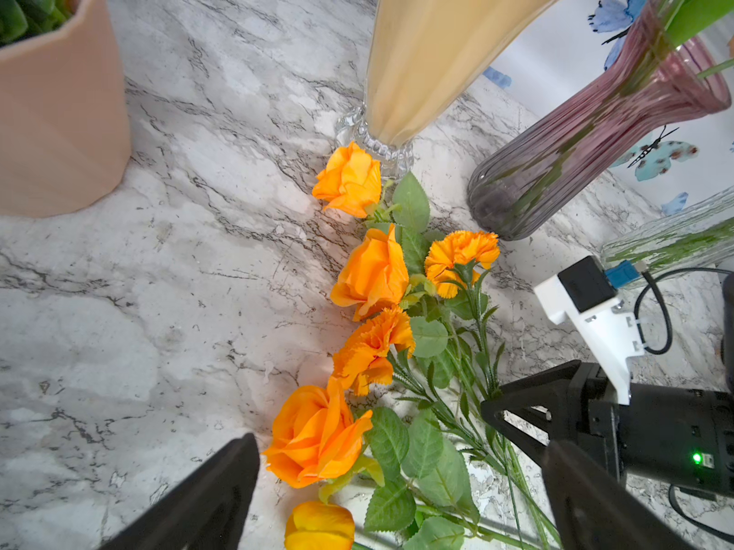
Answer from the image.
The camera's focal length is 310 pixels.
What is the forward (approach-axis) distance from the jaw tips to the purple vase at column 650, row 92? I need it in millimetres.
Approximately 199 millimetres.
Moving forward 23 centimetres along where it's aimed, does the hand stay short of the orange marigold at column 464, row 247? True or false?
False.
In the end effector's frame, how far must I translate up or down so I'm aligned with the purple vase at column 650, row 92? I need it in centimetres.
The gripper should go 10.1 centimetres up.
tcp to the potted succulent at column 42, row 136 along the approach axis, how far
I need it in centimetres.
Roughly 9.9 centimetres.
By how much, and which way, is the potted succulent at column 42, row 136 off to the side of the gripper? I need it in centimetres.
It comes to 17.1 centimetres left.
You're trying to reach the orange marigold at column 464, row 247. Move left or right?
Right, as far as I can tell.
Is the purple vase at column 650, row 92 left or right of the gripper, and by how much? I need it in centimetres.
Should be 18.5 centimetres right.
